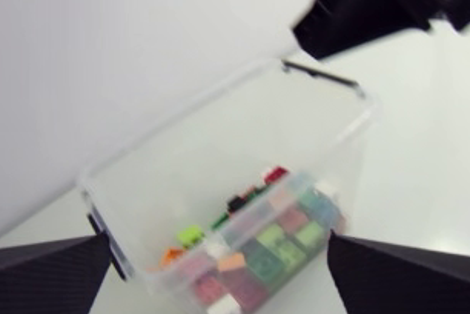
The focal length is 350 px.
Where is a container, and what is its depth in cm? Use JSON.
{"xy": [271, 130], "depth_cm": 47.4}
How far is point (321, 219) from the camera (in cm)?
35.2
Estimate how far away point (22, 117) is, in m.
0.555
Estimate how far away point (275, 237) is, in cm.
30.8
